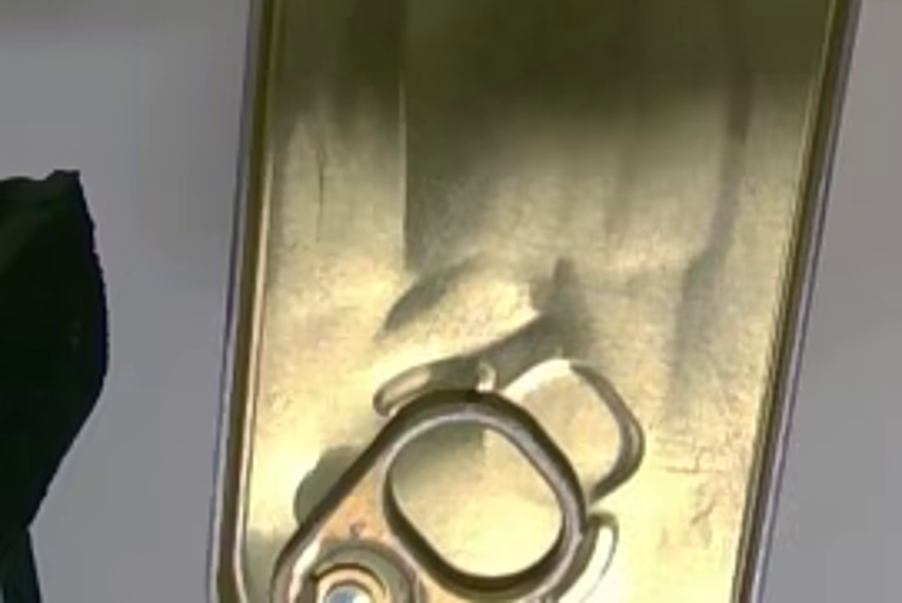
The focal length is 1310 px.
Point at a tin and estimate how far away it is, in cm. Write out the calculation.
Pixel: (544, 24)
Edge pixels: (236, 227), (809, 284)
Apparent size = sqrt((809 - 236)^2 + (284 - 227)^2) = 576 px
Actual size: about 5.7 cm
Distance = focal length * actual size / apparent size = 1310 * 5.7 / 576 = 13.0 cm
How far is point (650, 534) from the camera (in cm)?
13.6
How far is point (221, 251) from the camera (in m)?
0.174
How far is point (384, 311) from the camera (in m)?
0.130
